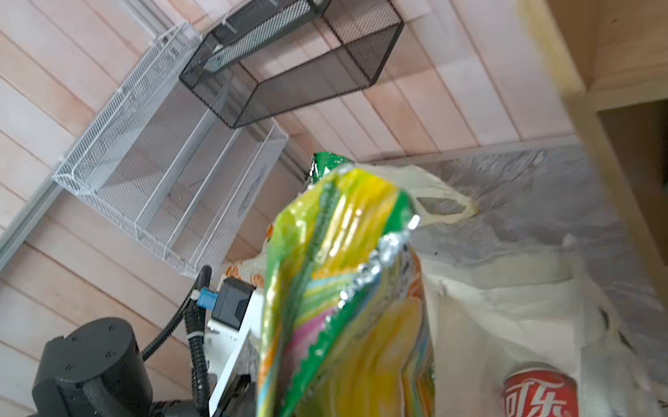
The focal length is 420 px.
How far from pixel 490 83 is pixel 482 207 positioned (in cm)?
16.8

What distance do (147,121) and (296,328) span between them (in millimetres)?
669

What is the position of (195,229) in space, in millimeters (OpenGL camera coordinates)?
(-266, -38, -762)

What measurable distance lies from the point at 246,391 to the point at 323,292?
0.266m

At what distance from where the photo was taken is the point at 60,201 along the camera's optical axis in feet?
2.161

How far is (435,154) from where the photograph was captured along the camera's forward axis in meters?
0.777

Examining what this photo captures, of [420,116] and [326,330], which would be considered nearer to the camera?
[326,330]

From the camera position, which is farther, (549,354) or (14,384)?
(14,384)

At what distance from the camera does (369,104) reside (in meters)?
0.768

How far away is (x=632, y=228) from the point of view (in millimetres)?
288

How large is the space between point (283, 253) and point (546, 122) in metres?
0.662

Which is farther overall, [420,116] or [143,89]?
[420,116]

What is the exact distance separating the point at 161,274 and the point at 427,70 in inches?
23.41

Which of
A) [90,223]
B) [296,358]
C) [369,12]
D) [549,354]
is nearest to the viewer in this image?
[296,358]

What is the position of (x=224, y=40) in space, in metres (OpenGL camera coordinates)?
(-0.192, 0.272, -0.682)

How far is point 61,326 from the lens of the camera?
2.183 ft

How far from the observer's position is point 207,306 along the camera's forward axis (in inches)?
12.29

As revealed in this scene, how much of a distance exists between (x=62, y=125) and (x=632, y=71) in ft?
2.501

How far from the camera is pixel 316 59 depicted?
0.655 m

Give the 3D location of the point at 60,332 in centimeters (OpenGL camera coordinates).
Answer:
(-47.5, -20.2, -66.4)

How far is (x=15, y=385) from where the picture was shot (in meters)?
0.618

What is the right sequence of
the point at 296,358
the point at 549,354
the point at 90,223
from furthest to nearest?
1. the point at 90,223
2. the point at 549,354
3. the point at 296,358

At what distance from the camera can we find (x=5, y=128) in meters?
0.600
